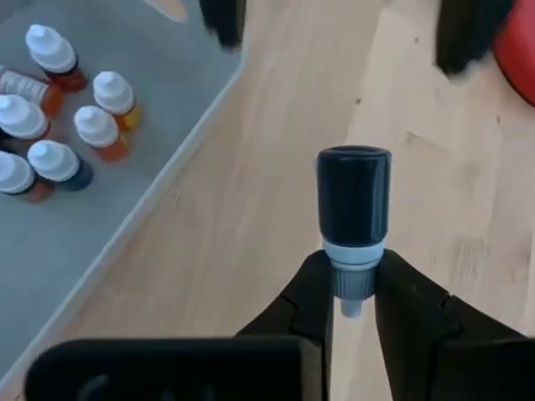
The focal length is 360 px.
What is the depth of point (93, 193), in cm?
19.8
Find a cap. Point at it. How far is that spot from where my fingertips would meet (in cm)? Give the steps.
Where the fingertips would meet: pixel (351, 264), depth: about 10.9 cm
Cap: pixel (51, 50), depth: about 16.8 cm
Forward = object depth - fingertip depth = 16.8 - 10.9 = 5.9 cm
Right of the fingertips: about -13.6 cm
Down from the fingertips: about -9.1 cm
Distance = sqrt(forward^2 + right^2 + down^2) = sqrt(5.9^2 + (-13.6)^2 + (-9.1)^2) = 17.4 cm
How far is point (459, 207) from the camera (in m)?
0.283
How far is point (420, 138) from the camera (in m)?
0.281
